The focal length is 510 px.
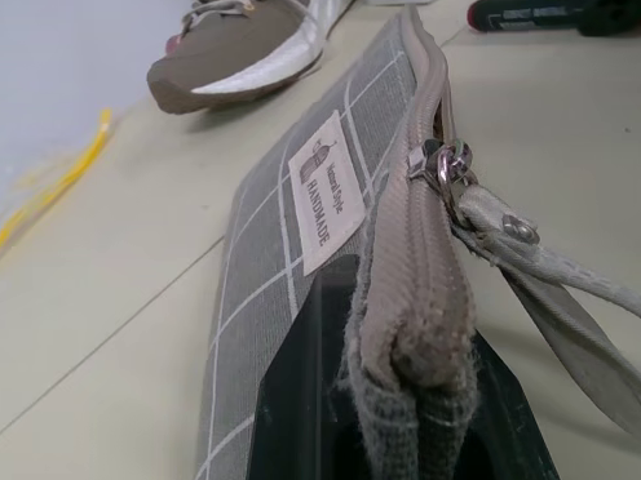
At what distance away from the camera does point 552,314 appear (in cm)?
8.5

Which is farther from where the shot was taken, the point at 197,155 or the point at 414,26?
the point at 197,155

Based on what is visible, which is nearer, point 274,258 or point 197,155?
point 274,258

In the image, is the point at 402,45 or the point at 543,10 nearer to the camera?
the point at 402,45

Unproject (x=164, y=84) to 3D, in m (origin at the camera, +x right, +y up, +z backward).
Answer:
(-0.109, 0.109, -0.354)

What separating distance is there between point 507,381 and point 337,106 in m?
0.115

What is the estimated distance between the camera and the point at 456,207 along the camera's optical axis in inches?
2.96

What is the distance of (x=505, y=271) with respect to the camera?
80mm

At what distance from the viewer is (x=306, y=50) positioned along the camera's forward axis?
1.268 feet

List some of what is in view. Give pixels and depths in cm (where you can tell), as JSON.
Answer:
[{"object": "white label", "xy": [325, 186], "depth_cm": 14.3}, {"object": "beige pull cord", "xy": [593, 303]}]

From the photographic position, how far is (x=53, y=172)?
1.629 ft

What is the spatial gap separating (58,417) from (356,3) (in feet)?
1.388

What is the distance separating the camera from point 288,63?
14.73 inches

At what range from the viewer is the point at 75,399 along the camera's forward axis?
209mm

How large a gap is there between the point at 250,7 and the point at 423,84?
306mm

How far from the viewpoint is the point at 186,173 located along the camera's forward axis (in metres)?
0.351

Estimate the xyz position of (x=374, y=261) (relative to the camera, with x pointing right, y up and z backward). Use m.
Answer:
(0.007, -0.003, -0.068)

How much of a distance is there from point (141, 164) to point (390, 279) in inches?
15.18
